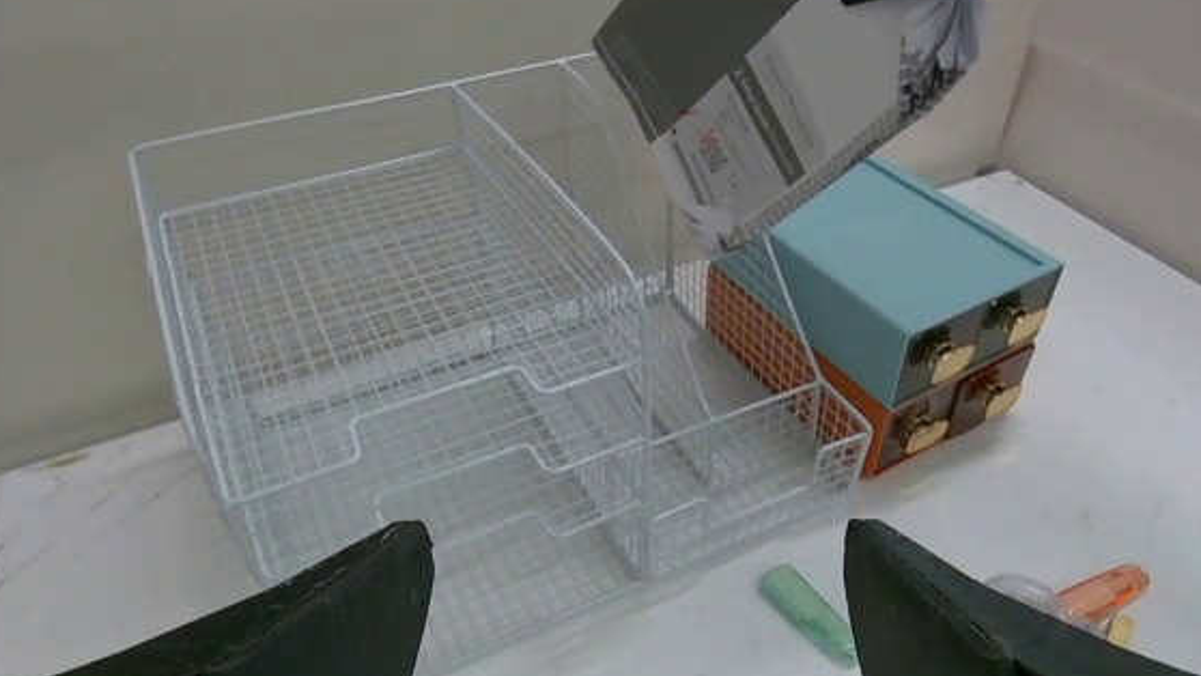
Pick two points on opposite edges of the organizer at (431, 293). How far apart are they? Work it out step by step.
Physical span ≈ 39.1 cm
Edges: (385, 98), (599, 599)
Span in pixels = √((599 − 385)² + (599 − 98)²) = 545 px
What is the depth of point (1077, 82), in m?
0.923
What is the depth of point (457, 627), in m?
0.573
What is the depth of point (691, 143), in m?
0.553
